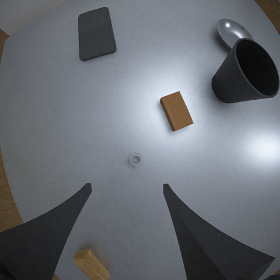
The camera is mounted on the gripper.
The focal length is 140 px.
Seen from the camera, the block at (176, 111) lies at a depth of 0.21 metres.
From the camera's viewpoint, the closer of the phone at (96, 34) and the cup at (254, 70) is the cup.
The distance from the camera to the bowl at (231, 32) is 0.23 metres.
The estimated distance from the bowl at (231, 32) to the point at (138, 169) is 0.38 metres.
